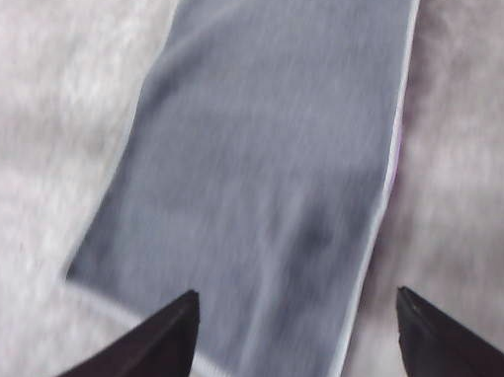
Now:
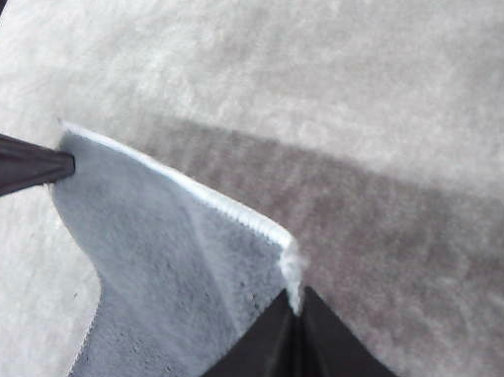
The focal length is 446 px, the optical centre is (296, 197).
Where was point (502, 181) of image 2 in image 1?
out of view
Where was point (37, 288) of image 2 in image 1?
[59, 157]
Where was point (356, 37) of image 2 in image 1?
out of view
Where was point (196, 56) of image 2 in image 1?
out of view
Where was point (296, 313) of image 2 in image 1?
on the gripper
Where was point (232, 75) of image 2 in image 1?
out of view
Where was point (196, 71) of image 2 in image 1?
out of view
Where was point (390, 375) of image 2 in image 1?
on the gripper
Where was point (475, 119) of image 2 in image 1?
out of view
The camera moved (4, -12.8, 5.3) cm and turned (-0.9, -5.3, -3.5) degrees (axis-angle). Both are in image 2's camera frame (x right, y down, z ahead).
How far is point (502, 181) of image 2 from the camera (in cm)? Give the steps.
Match in image 1: out of view, so can't triangulate
Depth ≈ 16.9 cm
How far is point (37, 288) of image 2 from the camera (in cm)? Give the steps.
Match in image 1: (59, 157)
Lens distortion: small
Corrected for the turn = (59, 157) rotated by (0.9, 5.3, 3.5) degrees = (112, 139)
Parallax in y = 139 - 288 = -149 px
Pixels from centre = 139 - 197 = -58 px
Depth = (focal length * move down - pixels from centre * move ahead) / parallax = (446 * (-12.8) - (-58) * 5.3) / (-149) = (-5708.8 - (-307.4)) / (-149) = -5401.4 / (-149) = 36.3 cm
